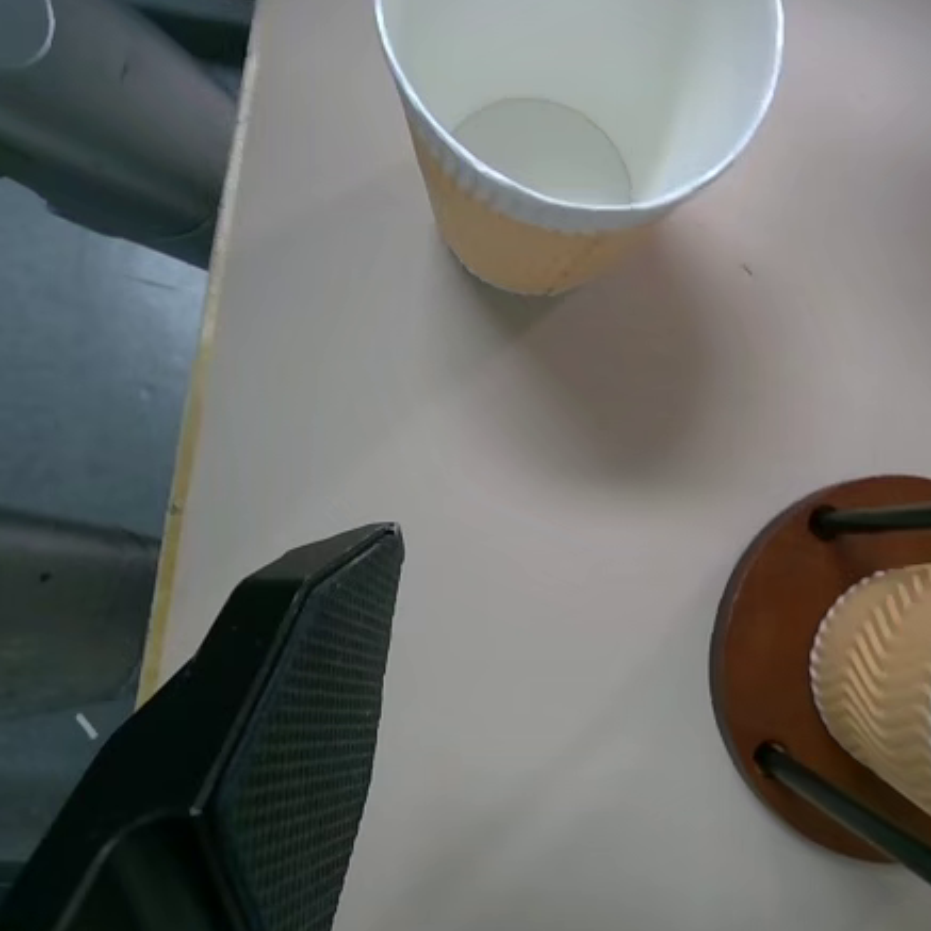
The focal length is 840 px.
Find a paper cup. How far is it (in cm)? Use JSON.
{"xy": [580, 88], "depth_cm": 22.6}
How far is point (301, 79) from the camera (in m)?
0.218
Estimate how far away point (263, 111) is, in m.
0.215
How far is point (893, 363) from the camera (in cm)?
25.2
